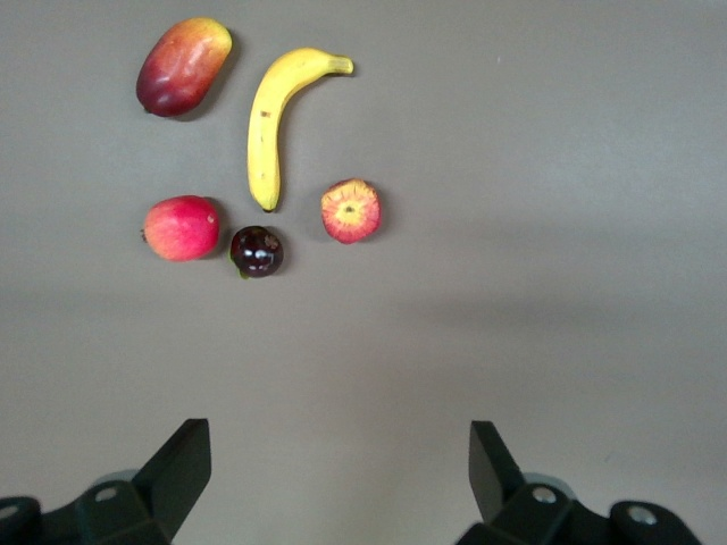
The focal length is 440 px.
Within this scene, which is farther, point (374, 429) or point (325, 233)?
point (374, 429)

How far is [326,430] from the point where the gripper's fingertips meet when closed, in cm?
45.2

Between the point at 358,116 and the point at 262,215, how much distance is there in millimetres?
163

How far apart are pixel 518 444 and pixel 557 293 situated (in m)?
0.21

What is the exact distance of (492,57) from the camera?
49.3cm

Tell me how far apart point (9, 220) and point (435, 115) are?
53.5 centimetres

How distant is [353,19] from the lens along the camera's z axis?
0.49 meters

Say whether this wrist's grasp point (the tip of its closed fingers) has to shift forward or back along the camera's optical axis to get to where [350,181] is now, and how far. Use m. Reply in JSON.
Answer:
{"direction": "forward", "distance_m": 0.312}

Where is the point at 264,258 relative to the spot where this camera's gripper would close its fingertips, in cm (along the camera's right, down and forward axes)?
(-10.5, -8.4, 33.0)

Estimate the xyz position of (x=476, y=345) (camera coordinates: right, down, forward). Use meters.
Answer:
(0.139, 0.087, 0.561)

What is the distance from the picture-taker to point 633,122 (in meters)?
0.50

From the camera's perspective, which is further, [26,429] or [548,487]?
[26,429]

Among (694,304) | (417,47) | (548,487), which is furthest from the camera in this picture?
(694,304)

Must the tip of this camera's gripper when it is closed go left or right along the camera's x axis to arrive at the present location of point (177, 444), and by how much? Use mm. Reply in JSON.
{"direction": "left", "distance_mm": 46}

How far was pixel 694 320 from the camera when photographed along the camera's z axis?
1.795 feet

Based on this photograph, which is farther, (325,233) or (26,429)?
(26,429)

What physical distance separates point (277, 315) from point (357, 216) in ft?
0.58

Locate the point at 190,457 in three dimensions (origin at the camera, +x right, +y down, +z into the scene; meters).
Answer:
(-0.055, 0.055, 0.135)

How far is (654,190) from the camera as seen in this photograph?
517mm

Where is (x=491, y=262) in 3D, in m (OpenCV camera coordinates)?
(0.152, -0.018, 0.539)

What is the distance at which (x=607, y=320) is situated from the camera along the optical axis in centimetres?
55.0

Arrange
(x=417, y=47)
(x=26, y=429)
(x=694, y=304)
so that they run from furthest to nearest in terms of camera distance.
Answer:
1. (x=26, y=429)
2. (x=694, y=304)
3. (x=417, y=47)

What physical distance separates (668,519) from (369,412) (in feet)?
1.67

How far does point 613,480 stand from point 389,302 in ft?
1.30

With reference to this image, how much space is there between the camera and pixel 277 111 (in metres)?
0.48

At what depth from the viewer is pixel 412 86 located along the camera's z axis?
50.1 cm

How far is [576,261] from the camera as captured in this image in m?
0.54
